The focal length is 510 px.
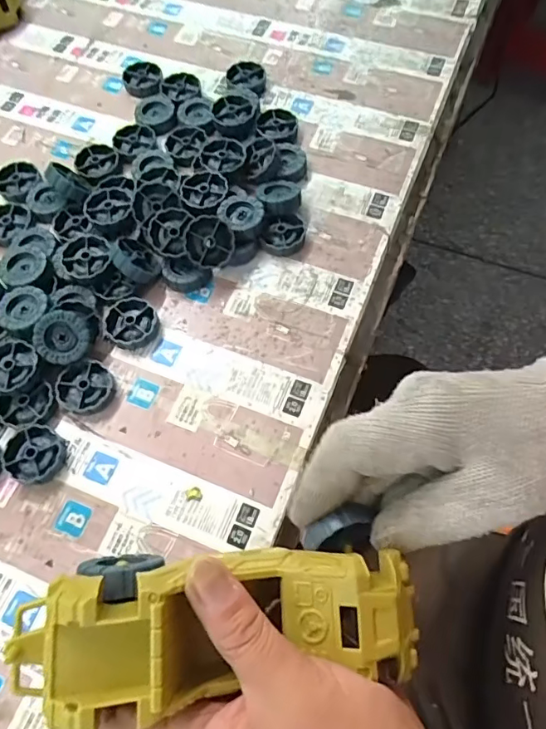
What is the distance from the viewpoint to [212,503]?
33.7 cm

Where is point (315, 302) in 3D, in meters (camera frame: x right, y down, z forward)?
(0.034, -0.049, 0.400)

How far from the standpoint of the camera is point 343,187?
44.4 cm

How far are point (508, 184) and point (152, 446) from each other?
3.806 ft

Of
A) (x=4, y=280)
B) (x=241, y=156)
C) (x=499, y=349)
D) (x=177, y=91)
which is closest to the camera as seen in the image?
(x=4, y=280)

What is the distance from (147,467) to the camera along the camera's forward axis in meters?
0.349

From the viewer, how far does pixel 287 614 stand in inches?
8.89

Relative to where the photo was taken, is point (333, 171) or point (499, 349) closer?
point (333, 171)

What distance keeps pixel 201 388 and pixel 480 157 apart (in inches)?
46.62

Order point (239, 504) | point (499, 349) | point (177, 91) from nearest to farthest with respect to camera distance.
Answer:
point (239, 504) < point (177, 91) < point (499, 349)

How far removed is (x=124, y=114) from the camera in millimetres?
491

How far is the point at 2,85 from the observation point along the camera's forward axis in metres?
0.517

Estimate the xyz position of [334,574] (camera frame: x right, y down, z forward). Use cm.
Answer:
(2.7, 9.3, 22.4)

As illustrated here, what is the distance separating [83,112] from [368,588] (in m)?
0.496

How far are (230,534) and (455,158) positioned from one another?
46.84 inches

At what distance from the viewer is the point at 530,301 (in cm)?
114.9

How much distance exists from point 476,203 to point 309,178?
0.919m

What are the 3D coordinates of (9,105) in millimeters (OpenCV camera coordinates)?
(-263, -258, 506)

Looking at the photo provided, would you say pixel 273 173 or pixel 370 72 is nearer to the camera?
pixel 273 173

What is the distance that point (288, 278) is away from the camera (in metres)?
0.411

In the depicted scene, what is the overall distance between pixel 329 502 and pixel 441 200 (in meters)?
1.125

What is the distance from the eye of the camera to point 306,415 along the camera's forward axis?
361mm

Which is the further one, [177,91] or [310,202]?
[177,91]
